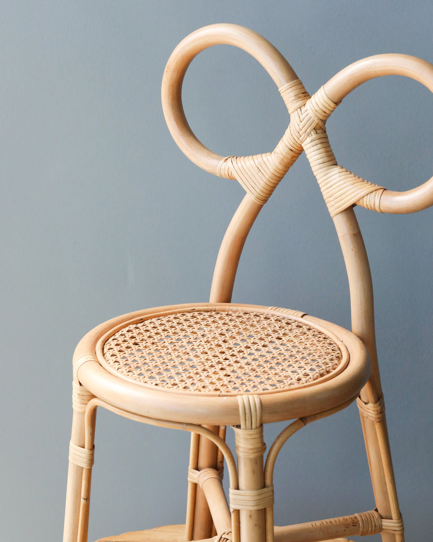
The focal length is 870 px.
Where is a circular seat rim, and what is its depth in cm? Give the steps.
Position in the image: (219, 403)
Edge pixels: (75, 377), (366, 381)
Size in the image = √((366 − 75)² + (381 − 377)²) = 291 px
True size ≈ 32.0 cm
Distance = focal length × true size ÷ size in the image = 870 × 32.0 ÷ 291 = 95.7 cm
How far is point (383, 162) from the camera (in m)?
1.338
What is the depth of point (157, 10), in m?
1.338
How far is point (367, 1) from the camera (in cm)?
129.0
